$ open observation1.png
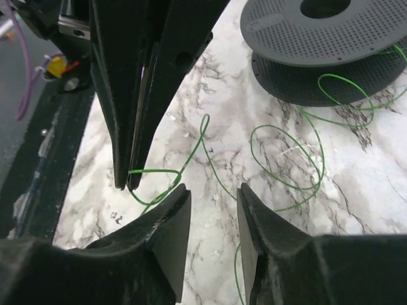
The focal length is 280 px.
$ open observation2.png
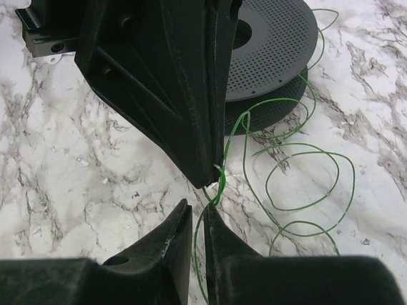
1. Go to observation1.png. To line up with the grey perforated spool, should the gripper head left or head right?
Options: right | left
right
